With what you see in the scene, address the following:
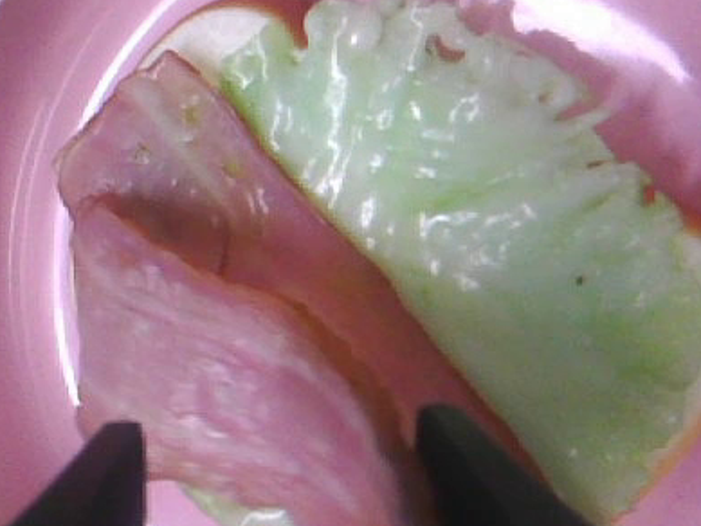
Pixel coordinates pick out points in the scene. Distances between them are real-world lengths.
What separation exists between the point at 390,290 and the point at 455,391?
0.070ft

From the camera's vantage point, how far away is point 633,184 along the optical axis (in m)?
0.153

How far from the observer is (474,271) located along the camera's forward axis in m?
0.161

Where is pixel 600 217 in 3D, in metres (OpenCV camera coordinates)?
(0.041, -0.008, 0.153)

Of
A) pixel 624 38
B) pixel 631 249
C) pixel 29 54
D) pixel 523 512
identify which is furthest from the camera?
pixel 29 54

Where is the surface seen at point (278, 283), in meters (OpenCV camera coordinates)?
(-0.013, 0.004, 0.165)

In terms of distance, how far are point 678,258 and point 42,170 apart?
0.464 ft

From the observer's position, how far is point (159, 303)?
0.138 metres

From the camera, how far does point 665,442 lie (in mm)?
160

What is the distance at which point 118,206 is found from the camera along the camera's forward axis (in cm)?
18.2

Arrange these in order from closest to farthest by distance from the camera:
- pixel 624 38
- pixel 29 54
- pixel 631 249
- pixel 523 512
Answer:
pixel 523 512, pixel 631 249, pixel 624 38, pixel 29 54

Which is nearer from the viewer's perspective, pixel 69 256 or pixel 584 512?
pixel 584 512

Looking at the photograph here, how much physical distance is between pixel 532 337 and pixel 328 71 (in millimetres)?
60

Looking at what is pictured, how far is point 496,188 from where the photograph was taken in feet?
0.519

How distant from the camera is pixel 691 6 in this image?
0.167 metres

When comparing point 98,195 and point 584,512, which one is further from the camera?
point 98,195

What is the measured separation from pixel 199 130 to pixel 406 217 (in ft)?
0.148

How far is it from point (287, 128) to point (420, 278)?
0.038 meters

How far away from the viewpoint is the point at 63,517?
0.089 metres

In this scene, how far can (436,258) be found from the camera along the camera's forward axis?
16.4 cm

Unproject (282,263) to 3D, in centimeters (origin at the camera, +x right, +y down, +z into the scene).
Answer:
(-1.3, 0.0, 16.7)
